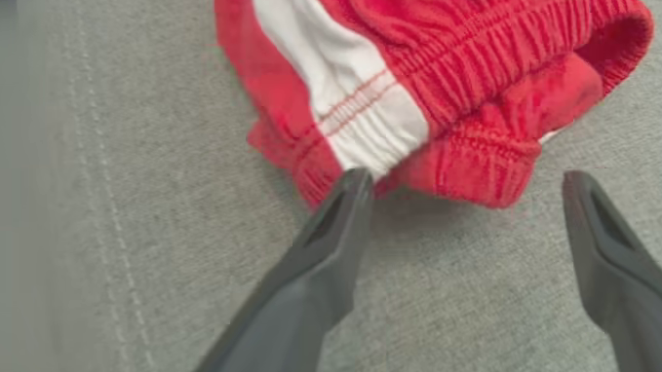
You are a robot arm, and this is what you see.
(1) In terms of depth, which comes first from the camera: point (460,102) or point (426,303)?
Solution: point (460,102)
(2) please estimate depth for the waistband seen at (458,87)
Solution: 0.10m
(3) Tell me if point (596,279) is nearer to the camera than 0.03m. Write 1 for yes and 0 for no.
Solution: 0
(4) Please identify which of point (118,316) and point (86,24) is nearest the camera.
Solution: point (118,316)
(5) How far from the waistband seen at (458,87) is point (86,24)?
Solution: 0.19m
